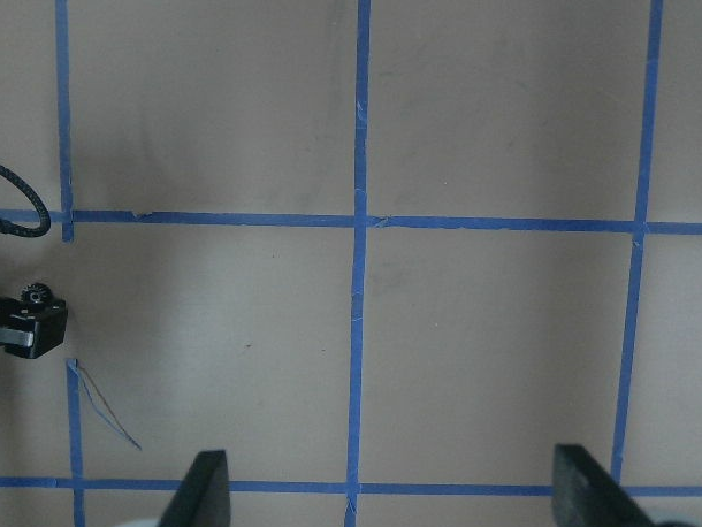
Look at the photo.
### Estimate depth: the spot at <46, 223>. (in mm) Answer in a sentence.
From the viewpoint of this photo, the spot at <46, 223> is 444 mm away.

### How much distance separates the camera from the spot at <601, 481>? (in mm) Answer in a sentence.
As far as I can tell, the spot at <601, 481> is 122 mm from the camera.

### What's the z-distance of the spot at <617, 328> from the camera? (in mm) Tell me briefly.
The spot at <617, 328> sits 469 mm from the camera.

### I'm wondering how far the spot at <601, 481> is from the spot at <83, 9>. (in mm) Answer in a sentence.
Measured in 3D, the distance from the spot at <83, 9> to the spot at <601, 481> is 482 mm.

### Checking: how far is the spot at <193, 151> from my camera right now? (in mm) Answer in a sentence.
The range from the camera to the spot at <193, 151> is 444 mm.

